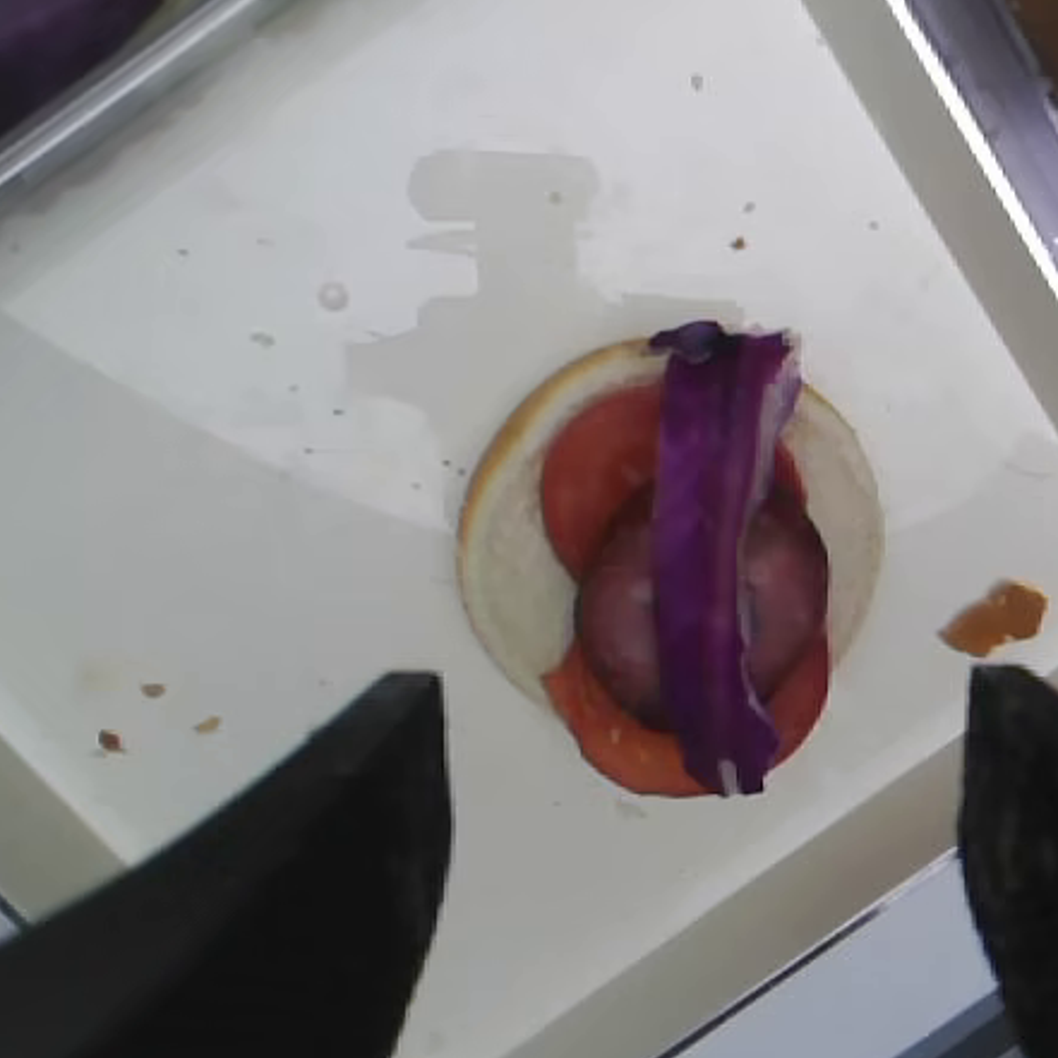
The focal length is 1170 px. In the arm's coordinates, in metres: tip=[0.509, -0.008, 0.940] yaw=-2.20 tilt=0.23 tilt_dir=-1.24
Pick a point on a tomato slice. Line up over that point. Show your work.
Tomato slice: pixel (598, 464)
Going straight down, the gripper lands at: (624, 520)
Gap right in the picture: about -0.003 m
Gap up in the picture: about 0.010 m
Picture right, in the arm's axes = (cos(yaw), sin(yaw)) = (cos(-2.20), sin(-2.20)) = (-0.589, -0.808)
Picture up, in the arm's axes = (-sin(yaw), cos(yaw)) = (0.808, -0.589)
Move = gap right * picture right + gap up * picture up = -0.003 * (-0.589, -0.808) + 0.010 * (0.808, -0.589) = (0.010, -0.003) m
Target = tip + move = (0.509, -0.008) + (0.010, -0.003) = (0.519, -0.011) m
Length of the move = sqrt(0.010^2 + (-0.003)^2) = 0.010 m
Lined up before the move (within 0.02 m)? 0.010 < 0.02, so yes
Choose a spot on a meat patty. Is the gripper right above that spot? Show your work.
Meat patty: pixel (785, 572)
Going straight down, the gripper lands at: (624, 520)
Gap right in the picture: about 0.032 m
Gap up in the picture: about -0.010 m
Picture right, in the arm's axes = (cos(yaw), sin(yaw)) = (cos(-2.20), sin(-2.20)) = (-0.589, -0.808)
Picture up, in the arm's axes = (-sin(yaw), cos(yaw)) = (0.808, -0.589)
Move = gap right * picture right + gap up * picture up = 0.032 * (-0.589, -0.808) + (-0.010) * (0.808, -0.589) = (-0.027, -0.020) m
Target = tip + move = (0.509, -0.008) + (-0.027, -0.020) = (0.482, -0.028) m
Length of the move = sqrt((-0.027)^2 + (-0.020)^2) = 0.034 m
Lined up (within 0.02 m)? 0.034 >= 0.02, so no
